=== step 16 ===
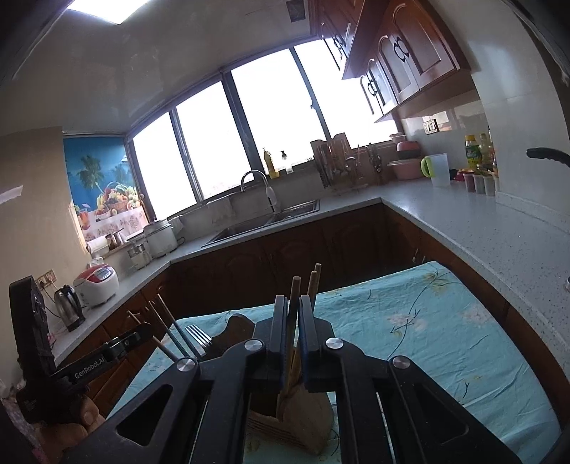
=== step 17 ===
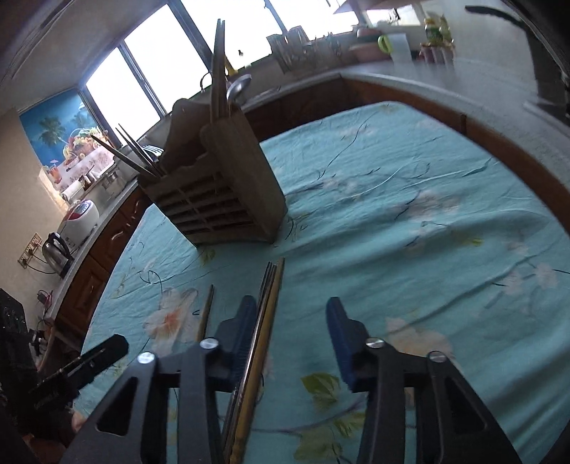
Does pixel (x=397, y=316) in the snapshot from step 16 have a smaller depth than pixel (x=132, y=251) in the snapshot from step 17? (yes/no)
Yes
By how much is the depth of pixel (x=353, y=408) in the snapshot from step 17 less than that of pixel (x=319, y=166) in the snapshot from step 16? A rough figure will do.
1.3 m
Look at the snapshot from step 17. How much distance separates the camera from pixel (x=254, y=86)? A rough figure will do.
1.3 m
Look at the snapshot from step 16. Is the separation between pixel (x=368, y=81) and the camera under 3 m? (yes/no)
Yes
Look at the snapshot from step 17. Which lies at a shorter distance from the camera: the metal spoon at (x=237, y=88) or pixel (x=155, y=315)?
The metal spoon at (x=237, y=88)
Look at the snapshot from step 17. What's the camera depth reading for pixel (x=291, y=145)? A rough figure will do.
0.4 m
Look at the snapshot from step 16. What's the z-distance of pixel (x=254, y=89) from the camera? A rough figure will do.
1.6 m
